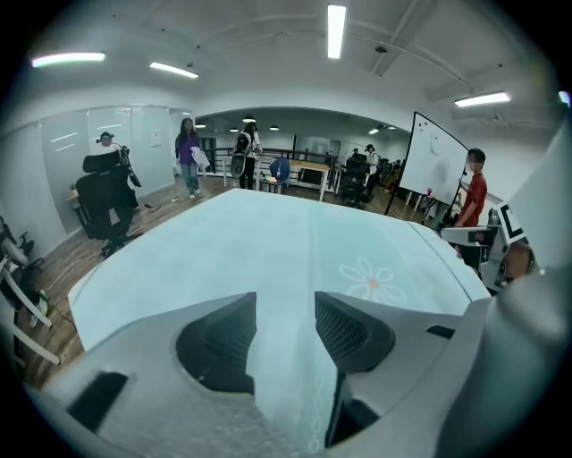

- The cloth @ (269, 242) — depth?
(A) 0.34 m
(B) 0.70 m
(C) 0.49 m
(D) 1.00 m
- (A) 0.34 m
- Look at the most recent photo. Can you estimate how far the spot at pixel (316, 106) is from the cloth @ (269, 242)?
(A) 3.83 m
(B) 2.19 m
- (A) 3.83 m
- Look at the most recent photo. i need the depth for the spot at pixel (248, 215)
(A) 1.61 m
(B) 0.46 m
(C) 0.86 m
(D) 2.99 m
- (B) 0.46 m
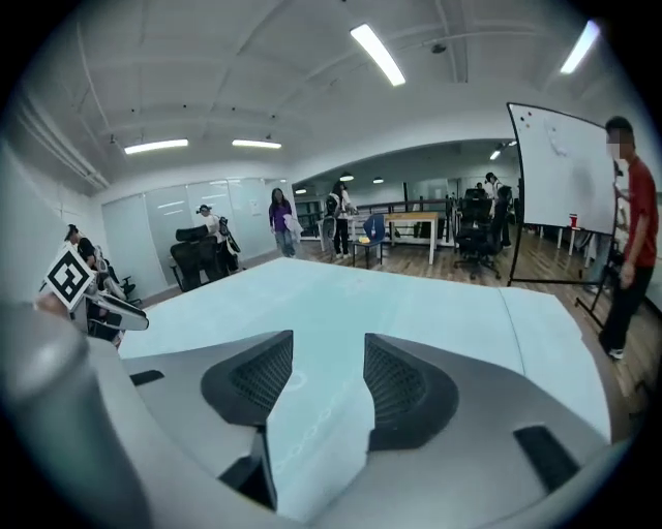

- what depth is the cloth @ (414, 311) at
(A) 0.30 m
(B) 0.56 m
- (A) 0.30 m
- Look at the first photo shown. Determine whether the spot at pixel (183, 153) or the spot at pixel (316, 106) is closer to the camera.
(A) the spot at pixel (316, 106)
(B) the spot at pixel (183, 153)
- (B) the spot at pixel (183, 153)
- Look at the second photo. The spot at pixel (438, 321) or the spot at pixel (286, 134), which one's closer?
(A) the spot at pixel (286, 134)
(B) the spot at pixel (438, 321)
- (B) the spot at pixel (438, 321)
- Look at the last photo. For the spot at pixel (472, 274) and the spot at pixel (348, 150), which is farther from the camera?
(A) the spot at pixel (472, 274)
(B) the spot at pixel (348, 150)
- (B) the spot at pixel (348, 150)
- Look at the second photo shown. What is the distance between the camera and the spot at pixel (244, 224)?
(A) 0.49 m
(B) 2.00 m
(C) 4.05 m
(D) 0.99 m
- (C) 4.05 m
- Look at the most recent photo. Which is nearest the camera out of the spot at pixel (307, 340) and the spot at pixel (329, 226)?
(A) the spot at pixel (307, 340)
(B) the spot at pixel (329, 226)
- (A) the spot at pixel (307, 340)
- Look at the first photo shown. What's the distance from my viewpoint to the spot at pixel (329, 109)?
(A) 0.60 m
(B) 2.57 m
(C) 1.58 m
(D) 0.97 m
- (B) 2.57 m
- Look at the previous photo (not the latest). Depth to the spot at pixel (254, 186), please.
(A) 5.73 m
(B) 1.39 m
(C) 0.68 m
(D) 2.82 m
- (D) 2.82 m
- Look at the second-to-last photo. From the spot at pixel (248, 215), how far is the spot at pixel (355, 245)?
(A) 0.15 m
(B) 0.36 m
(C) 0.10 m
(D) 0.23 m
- (B) 0.36 m
